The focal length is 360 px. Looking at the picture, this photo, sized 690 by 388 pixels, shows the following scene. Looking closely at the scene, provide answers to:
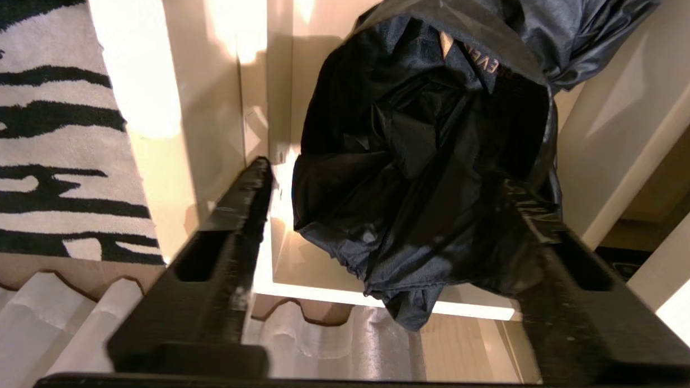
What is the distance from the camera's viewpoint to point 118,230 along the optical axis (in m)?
0.695

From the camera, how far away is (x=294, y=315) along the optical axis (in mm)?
709

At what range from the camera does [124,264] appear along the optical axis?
2.473 feet

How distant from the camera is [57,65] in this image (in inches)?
19.76

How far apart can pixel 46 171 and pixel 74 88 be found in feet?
0.613

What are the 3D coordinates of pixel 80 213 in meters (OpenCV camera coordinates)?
(-0.494, 0.036, 0.666)

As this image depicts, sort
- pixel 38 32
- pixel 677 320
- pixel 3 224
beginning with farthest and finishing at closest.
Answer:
pixel 3 224 → pixel 38 32 → pixel 677 320

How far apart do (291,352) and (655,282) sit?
0.628 m

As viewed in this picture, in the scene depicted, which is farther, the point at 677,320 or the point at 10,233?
the point at 10,233

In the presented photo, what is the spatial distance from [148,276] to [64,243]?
0.560 ft

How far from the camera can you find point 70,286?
0.804 meters

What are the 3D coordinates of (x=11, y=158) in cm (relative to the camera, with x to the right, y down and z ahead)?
(-55.6, -5.9, 59.3)

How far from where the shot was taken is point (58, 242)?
713 mm

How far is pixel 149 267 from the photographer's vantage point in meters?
0.757

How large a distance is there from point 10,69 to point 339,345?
2.246 feet

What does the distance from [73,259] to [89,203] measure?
184mm

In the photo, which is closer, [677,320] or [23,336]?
[677,320]

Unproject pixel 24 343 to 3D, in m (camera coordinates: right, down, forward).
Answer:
(-0.637, 0.297, 0.707)

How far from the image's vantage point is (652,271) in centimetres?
14.4

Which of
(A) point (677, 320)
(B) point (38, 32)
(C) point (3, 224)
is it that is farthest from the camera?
(C) point (3, 224)

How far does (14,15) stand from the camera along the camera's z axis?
0.464 meters

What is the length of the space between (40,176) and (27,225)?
142 millimetres

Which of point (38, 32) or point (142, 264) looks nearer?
point (38, 32)
